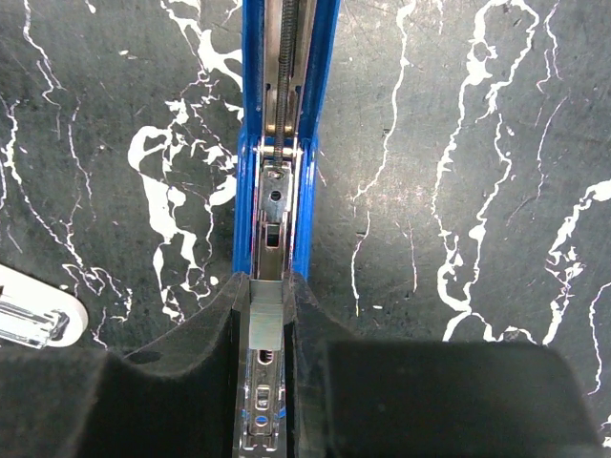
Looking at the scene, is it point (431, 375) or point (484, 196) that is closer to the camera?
point (431, 375)

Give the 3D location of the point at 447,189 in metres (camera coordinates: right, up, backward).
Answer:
(0.061, 0.017, -0.182)

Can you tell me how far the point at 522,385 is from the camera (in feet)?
0.107

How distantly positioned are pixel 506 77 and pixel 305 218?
97 mm

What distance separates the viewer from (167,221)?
0.182 m

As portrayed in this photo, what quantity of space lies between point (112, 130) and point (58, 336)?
10.2cm

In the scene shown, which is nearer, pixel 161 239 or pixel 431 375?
pixel 431 375

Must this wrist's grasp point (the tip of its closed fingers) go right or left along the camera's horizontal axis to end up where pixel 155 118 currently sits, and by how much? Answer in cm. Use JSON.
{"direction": "left", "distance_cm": 4.7}

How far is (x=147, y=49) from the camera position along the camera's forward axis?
6.12 inches

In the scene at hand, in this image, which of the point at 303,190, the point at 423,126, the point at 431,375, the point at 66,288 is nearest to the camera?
the point at 431,375

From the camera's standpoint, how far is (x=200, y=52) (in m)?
0.157

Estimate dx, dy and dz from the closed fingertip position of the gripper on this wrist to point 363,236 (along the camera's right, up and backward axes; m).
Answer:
(0.040, 0.016, -0.040)

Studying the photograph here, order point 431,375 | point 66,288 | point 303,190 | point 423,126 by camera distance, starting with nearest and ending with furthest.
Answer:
point 431,375
point 303,190
point 423,126
point 66,288

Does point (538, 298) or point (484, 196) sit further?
point (538, 298)

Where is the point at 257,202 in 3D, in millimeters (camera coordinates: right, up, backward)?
(-17, 9, -145)

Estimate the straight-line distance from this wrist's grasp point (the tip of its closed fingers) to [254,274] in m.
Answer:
0.009

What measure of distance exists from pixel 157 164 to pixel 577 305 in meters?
0.211

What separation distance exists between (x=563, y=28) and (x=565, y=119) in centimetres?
3.5

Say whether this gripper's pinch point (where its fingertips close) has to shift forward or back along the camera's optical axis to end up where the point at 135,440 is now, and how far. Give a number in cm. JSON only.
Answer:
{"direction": "back", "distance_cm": 10.7}

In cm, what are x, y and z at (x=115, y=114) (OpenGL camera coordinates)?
(-7.7, 4.6, -16.4)

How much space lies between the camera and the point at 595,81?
6.64 inches

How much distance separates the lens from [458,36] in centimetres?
16.0

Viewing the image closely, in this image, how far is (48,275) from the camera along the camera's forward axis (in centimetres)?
18.9

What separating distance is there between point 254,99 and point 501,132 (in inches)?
4.25

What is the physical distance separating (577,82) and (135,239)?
196mm

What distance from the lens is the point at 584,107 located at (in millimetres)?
172

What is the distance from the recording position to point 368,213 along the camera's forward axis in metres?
0.185
